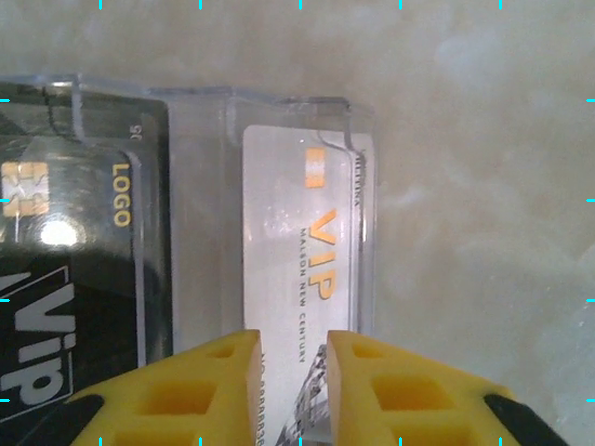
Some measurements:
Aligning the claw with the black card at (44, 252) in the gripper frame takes 2 inches to the left and 1 inch up.
